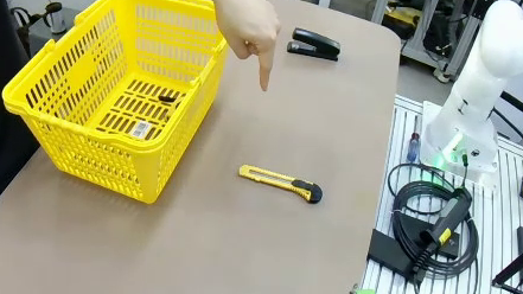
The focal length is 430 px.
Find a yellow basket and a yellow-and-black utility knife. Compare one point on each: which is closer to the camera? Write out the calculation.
Yellow basket: at (115, 97), depth ~ 81.6 cm
Yellow-and-black utility knife: at (307, 190), depth ~ 69.4 cm
Comparison: 69.4 < 81.6
Closer: yellow-and-black utility knife
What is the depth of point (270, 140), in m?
0.772
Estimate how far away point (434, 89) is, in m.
2.283
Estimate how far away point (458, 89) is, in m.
0.849
